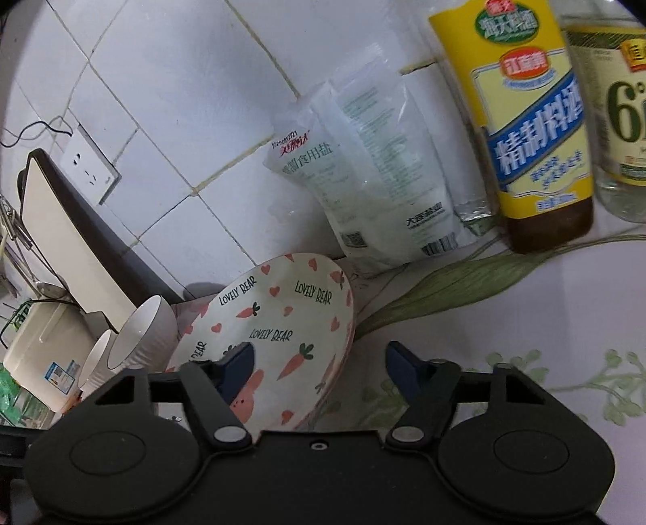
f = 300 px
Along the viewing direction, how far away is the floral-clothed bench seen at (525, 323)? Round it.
Its depth is about 14 cm.

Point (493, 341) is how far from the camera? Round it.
Point (493, 341) sits about 15 cm away.

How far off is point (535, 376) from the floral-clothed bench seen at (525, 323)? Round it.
About 3 cm.

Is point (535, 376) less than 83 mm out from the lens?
no

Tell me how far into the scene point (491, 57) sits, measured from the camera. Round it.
That's 10 cm.

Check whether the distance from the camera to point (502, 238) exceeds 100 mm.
yes

